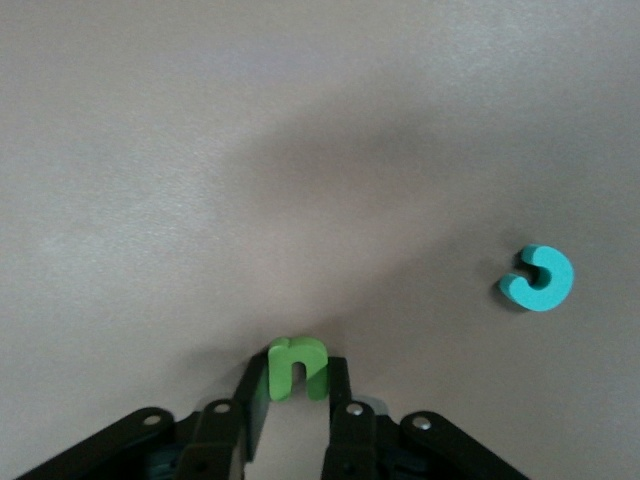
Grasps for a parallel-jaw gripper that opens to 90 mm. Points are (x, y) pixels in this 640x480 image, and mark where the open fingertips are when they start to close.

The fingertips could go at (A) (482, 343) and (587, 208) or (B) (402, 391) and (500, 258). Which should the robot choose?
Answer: A

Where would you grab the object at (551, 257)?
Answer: [[492, 248], [573, 306]]

